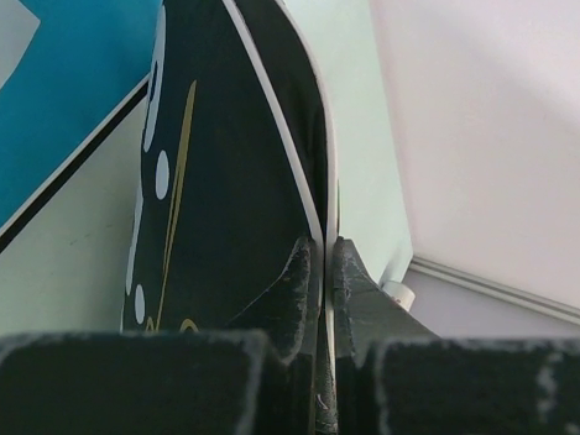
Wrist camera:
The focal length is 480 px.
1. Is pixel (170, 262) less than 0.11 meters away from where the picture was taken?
no
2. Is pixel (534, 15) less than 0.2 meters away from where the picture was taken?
no
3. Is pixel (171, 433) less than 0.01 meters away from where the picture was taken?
no
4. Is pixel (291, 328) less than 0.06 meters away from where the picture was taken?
no
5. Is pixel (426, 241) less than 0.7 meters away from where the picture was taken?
no
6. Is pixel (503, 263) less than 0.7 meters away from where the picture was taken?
no
